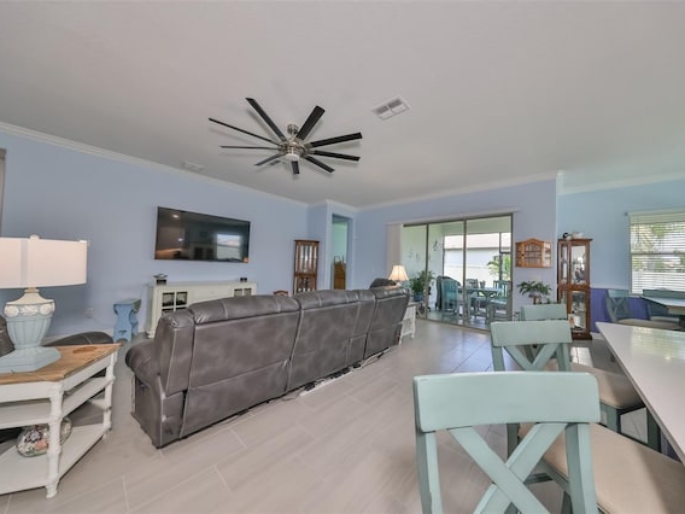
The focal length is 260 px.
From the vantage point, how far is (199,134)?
320 cm

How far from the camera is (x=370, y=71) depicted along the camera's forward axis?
204 cm

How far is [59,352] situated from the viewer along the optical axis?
5.13ft

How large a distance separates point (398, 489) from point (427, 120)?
3.03 m

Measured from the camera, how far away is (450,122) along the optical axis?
8.83 ft

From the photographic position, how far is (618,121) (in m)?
2.50

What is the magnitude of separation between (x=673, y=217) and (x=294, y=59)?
5862mm

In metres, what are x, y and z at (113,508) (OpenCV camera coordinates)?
(-1.05, 1.16, 1.23)

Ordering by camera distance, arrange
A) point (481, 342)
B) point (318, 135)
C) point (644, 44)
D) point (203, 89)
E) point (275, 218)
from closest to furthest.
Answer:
point (644, 44)
point (203, 89)
point (318, 135)
point (481, 342)
point (275, 218)

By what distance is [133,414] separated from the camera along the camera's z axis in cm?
188

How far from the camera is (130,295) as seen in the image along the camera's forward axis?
4033 millimetres

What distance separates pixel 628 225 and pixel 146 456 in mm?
6669

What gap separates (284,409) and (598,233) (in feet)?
18.8

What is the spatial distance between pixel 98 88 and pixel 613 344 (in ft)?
14.5

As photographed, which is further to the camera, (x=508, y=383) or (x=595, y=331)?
(x=595, y=331)

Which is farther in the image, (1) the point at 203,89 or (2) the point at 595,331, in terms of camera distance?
(2) the point at 595,331

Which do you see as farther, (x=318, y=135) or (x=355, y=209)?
(x=355, y=209)

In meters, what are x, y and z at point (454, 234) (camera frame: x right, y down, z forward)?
(2.40, -0.47, 5.35)

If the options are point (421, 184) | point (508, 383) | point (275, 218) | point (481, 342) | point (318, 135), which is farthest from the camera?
point (275, 218)

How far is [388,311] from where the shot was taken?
2.93 m

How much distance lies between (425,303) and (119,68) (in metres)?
5.65

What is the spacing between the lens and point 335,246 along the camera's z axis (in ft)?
25.7

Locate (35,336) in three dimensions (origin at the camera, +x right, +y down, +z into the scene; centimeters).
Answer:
(-160, 41, 143)
